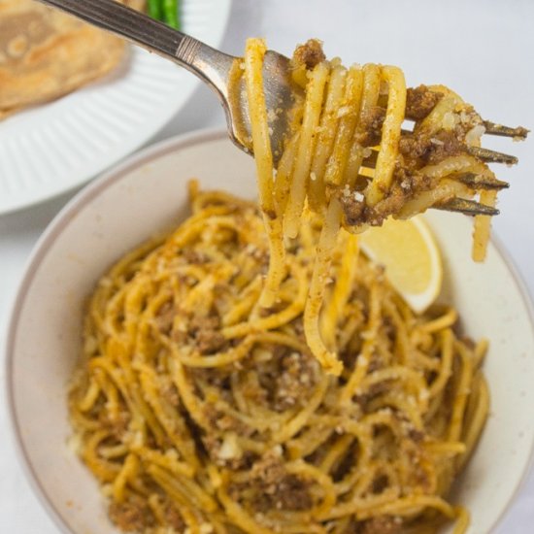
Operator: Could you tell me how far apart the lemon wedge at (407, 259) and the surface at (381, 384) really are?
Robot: I'd say 2.1 inches.
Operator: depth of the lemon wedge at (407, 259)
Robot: About 17.4 inches from the camera.
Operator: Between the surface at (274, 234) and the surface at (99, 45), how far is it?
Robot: ~8.4 inches
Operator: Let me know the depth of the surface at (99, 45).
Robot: Close to 19.9 inches.
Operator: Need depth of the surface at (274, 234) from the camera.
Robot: I'd say 13.1 inches.
